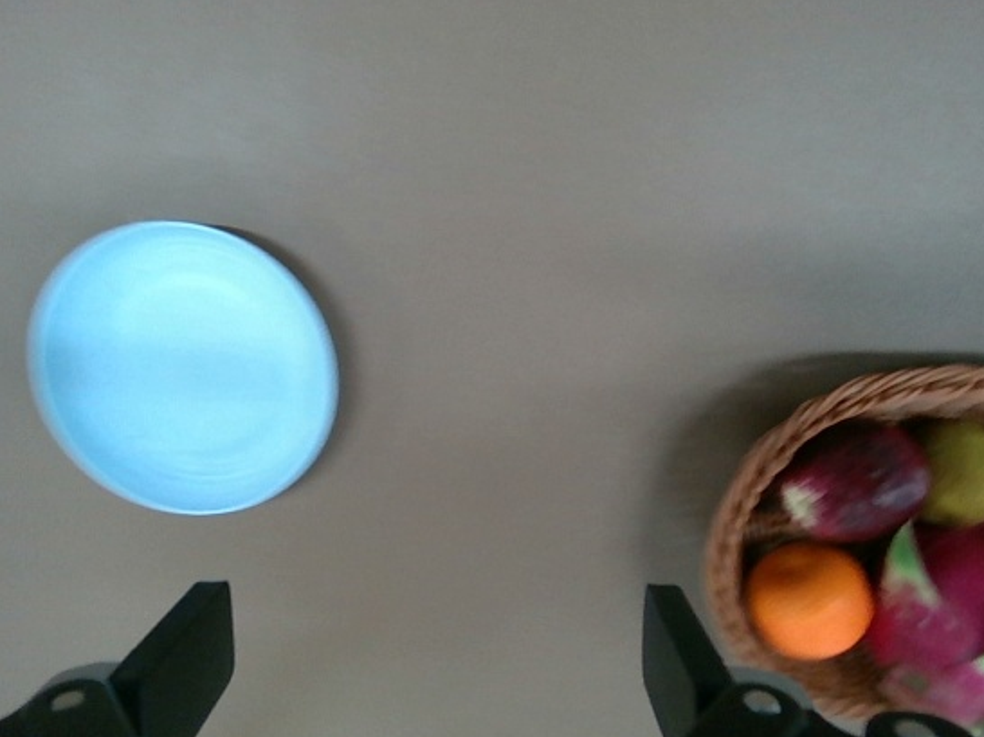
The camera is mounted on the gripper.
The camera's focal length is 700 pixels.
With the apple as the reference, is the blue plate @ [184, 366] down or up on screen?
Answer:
up
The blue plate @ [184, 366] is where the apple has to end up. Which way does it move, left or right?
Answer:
left
